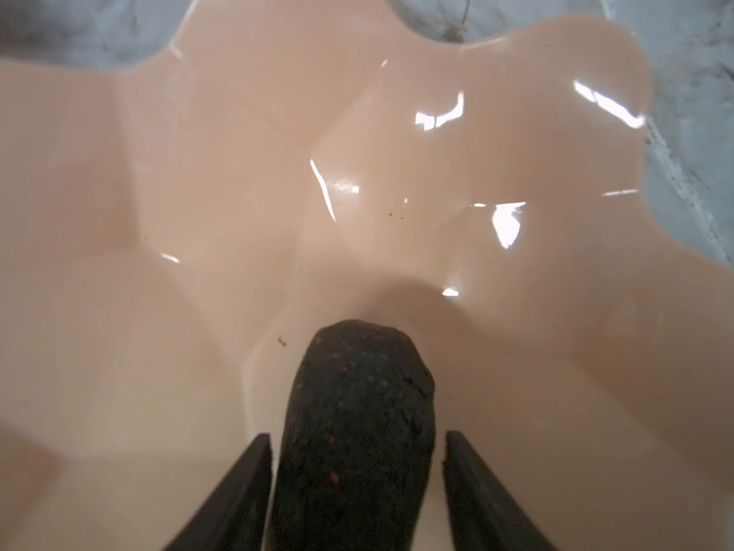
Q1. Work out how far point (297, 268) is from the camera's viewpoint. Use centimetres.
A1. 12 cm.

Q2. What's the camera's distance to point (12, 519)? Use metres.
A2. I'd estimate 0.08 m.

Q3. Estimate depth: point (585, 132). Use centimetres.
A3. Estimated at 10 cm.

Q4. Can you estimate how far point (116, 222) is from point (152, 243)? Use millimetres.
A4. Just about 11 mm.

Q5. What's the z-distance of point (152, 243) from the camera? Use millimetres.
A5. 106 mm or so.

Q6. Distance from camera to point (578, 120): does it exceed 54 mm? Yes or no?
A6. Yes

